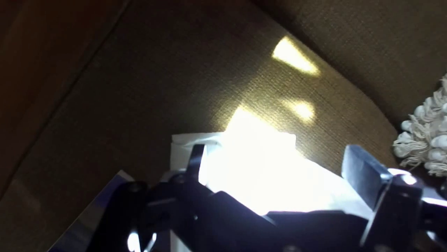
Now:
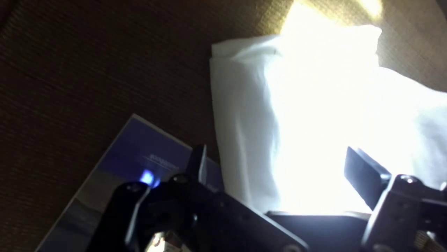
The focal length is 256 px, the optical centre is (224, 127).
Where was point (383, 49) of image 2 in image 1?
[314, 145]
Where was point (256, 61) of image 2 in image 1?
hidden
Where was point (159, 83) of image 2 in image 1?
[138, 153]
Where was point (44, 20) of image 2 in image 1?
[76, 111]
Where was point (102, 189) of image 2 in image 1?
[95, 214]
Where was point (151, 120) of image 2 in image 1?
[131, 176]
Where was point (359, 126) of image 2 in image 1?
[284, 202]
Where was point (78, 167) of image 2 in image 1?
[83, 198]
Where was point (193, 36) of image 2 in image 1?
[163, 126]
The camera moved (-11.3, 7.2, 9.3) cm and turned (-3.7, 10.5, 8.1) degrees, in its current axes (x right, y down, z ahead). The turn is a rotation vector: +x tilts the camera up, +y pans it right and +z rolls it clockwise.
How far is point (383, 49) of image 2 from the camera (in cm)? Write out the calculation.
Same point in image 1: (314, 145)
Lens distortion: small
Without the rotation = (314, 145) rotated by (3.7, -10.5, -8.1) degrees = (264, 119)
Parallax in x = 264 − 383 = -119 px
Pixels from centre = 264 − 224 = 40 px
Depth = (focal length × move right − pixels from centre × move ahead) ÷ parallax = (256 × (-11.3) − 40 × 9.3) ÷ (-119) = (-2892.8 − 372) ÷ (-119) = -3264.8 ÷ (-119) = 27.4 cm
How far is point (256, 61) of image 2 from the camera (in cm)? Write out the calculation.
Same point in image 1: hidden, so can't triangulate
Estimated depth ≈ 21.5 cm
